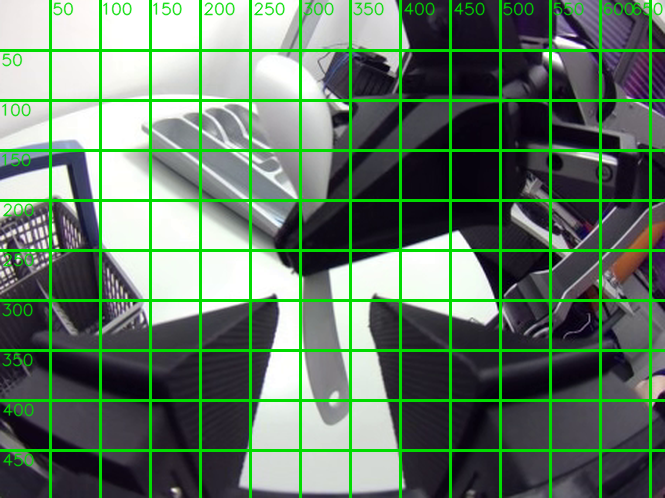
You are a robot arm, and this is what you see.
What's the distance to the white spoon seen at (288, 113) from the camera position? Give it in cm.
about 7.8 centimetres
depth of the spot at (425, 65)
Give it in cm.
about 12.7 centimetres
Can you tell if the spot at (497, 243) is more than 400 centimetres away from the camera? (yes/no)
no
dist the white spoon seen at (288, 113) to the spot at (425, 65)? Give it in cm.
about 8.9 centimetres
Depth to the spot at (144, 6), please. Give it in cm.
about 47.5 centimetres
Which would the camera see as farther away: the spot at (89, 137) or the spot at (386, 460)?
the spot at (89, 137)
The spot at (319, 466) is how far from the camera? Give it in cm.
about 26.4 centimetres
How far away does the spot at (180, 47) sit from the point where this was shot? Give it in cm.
about 67.5 centimetres
